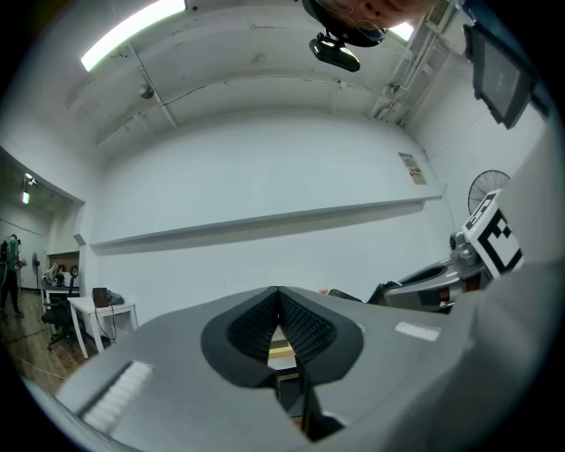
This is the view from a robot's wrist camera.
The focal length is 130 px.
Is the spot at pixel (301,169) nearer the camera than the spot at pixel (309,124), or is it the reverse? spot at pixel (301,169)
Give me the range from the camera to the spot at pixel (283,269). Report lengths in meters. 1.17
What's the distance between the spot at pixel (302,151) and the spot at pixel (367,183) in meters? 0.83
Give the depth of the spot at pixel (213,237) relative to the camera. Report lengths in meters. 1.22
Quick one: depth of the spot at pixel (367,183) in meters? 1.32
